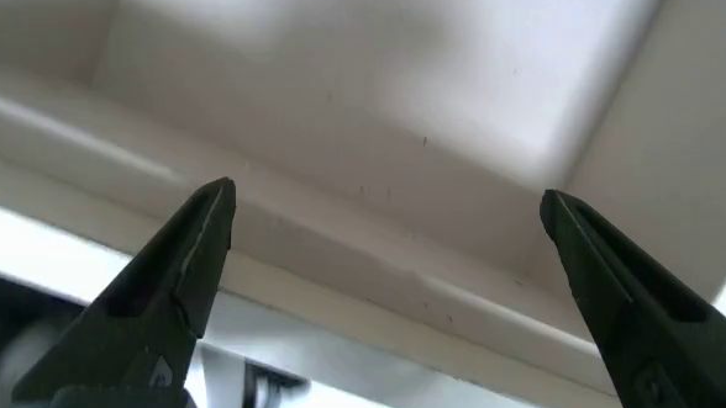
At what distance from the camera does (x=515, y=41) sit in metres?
0.280

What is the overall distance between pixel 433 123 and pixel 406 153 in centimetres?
2.8

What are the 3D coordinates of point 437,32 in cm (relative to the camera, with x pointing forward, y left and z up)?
(27.4, -5.0, 11.6)

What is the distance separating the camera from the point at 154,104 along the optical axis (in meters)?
0.257

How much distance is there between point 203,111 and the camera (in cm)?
26.2

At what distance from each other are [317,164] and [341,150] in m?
0.019

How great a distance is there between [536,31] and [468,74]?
5.5cm

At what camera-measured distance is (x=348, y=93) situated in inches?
10.78

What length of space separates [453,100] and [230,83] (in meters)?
0.151

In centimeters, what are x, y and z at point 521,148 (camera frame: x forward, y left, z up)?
(29.1, -11.4, 4.0)

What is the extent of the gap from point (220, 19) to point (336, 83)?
8.3cm

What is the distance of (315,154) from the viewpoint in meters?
0.278

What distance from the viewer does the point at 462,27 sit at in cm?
27.5

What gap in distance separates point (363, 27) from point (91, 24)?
161 mm

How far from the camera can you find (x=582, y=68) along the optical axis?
28.6 centimetres

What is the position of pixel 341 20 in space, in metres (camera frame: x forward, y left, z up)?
(0.266, 0.014, 0.120)

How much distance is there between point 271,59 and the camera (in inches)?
10.42

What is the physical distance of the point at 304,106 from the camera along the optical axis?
0.272m
